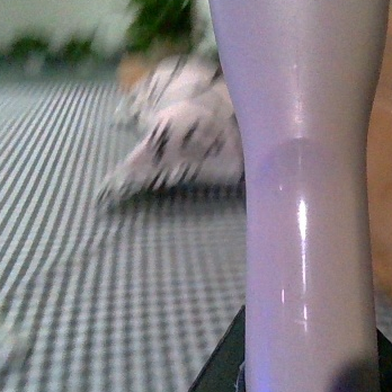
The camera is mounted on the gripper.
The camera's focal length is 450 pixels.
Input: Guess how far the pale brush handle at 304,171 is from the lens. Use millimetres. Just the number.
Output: 77
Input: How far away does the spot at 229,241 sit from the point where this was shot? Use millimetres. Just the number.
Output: 680
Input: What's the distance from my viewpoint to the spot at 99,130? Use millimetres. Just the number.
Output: 1154
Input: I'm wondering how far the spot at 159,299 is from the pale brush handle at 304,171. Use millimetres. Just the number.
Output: 503
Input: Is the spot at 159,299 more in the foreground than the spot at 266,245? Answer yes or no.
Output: no
